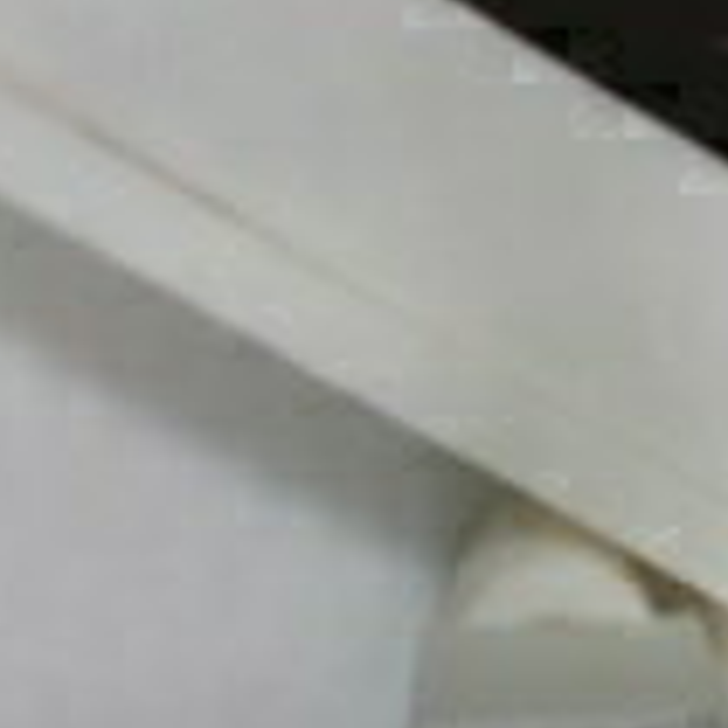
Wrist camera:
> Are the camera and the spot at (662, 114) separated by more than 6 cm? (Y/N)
Y.
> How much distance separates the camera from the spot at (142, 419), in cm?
Roughly 15.8 cm.
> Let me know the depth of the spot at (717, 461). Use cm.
Roughly 12.2 cm.
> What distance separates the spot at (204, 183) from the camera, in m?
Roughly 0.128 m.
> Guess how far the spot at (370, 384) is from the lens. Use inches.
Roughly 5.0 in.
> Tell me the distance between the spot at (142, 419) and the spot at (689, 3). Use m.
Roughly 0.081 m.
